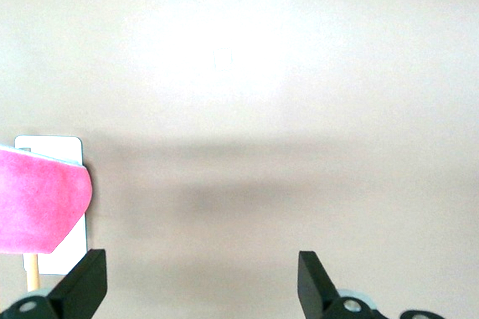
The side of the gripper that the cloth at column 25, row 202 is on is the left.
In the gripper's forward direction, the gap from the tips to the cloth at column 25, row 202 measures 26 cm.
